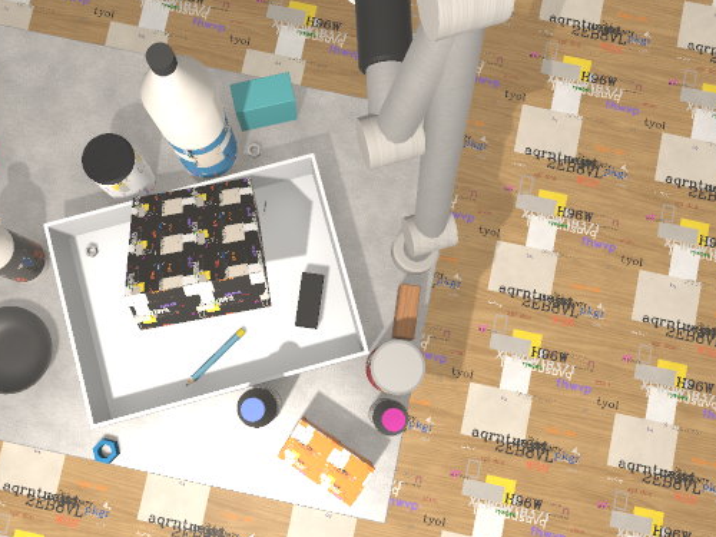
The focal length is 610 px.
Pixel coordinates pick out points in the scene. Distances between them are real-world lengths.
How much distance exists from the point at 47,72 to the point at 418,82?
70.8cm

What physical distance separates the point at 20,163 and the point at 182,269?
1.323 feet

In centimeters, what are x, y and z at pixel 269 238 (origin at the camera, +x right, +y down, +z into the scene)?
(-13.7, -4.5, 94.9)

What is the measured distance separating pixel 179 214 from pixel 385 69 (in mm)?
361

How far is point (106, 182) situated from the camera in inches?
33.19

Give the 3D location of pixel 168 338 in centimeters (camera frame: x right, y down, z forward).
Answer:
(-28.9, 10.7, 91.3)

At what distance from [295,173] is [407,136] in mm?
357

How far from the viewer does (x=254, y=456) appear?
89.2cm

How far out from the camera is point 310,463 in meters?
0.818

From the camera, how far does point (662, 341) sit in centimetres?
169.9

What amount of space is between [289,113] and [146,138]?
0.755 ft

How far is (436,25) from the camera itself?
0.488m

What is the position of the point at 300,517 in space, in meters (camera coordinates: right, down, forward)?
(-0.154, 0.658, 1.564)

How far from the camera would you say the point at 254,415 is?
0.757 meters

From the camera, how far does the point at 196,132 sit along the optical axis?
76.3 cm

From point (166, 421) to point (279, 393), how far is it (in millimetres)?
176

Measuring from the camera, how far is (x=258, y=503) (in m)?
1.565

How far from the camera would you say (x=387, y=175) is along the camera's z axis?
0.979 meters
